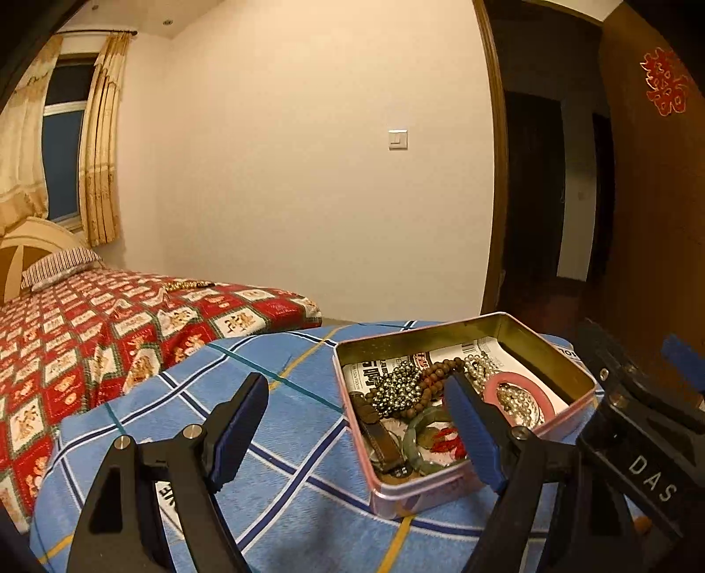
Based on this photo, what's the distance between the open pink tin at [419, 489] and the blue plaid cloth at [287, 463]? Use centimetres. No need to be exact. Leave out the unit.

10

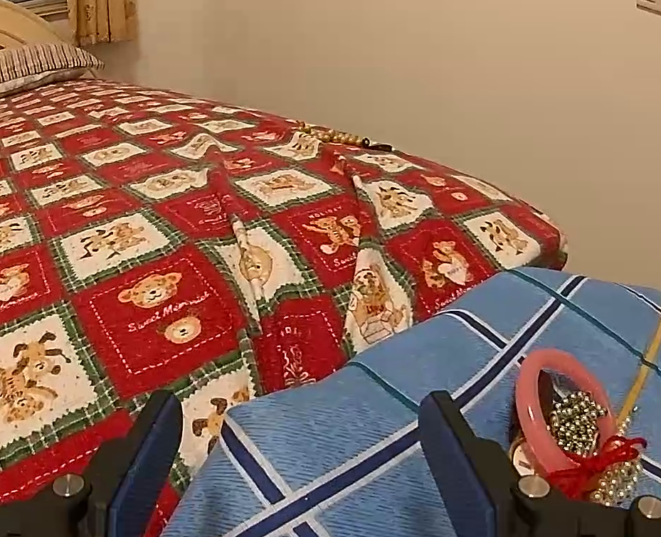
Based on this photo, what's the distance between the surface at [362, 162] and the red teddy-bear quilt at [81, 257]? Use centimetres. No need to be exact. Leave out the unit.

33

